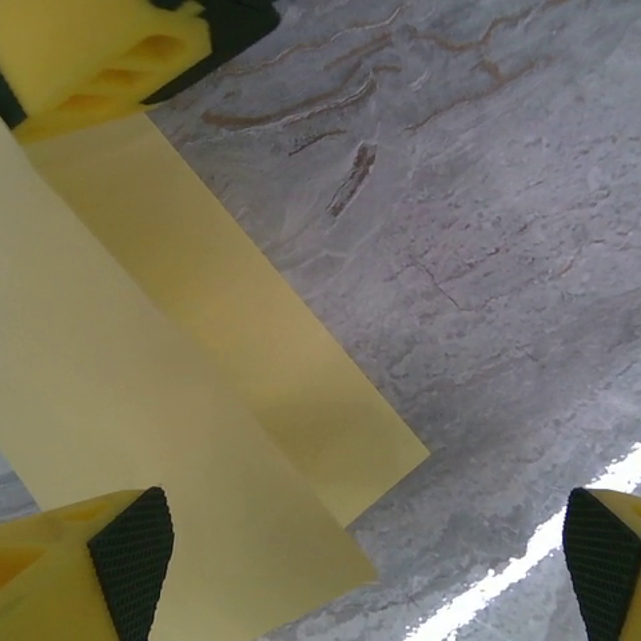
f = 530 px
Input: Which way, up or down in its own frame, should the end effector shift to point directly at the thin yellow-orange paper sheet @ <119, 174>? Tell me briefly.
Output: It's up in the gripper's frame.
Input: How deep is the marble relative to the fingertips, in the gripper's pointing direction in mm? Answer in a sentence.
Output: The forward distance from the fingertips along the gripper's axis to the marble is 84 millimetres.
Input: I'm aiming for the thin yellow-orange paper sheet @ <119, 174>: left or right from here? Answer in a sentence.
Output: From the hand's current position, the thin yellow-orange paper sheet @ <119, 174> is to the left.
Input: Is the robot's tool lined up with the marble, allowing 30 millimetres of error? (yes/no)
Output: No.
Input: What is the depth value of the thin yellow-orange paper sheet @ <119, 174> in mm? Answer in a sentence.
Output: The scene depth at the thin yellow-orange paper sheet @ <119, 174> is 158 millimetres.
